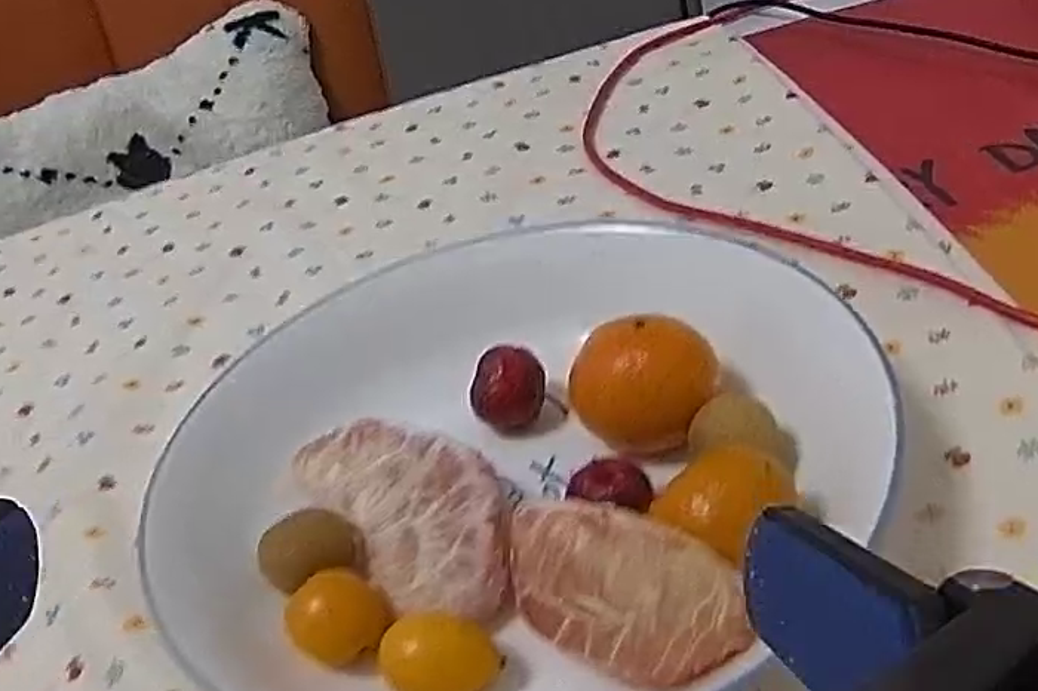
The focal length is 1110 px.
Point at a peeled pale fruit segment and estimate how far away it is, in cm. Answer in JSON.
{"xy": [432, 509], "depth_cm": 29.2}
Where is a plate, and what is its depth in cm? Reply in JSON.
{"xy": [383, 347], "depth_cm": 36.5}
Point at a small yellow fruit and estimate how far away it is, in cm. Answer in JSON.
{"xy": [441, 663], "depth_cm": 24.8}
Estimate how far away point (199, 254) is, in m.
0.519
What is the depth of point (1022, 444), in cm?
27.1
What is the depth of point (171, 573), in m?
0.283
